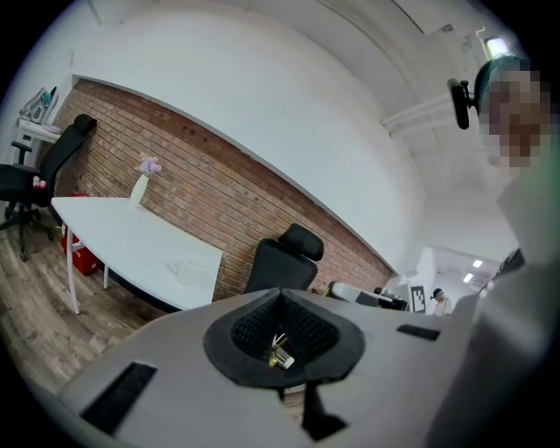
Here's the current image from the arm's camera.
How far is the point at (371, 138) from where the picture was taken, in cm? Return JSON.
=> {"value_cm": 108.4}
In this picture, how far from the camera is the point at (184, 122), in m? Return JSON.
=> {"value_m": 0.687}
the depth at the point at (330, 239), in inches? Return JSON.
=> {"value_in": 47.9}
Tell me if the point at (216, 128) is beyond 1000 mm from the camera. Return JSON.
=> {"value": false}
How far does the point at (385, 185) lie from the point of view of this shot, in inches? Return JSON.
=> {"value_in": 48.4}
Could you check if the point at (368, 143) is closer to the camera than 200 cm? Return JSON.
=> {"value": true}
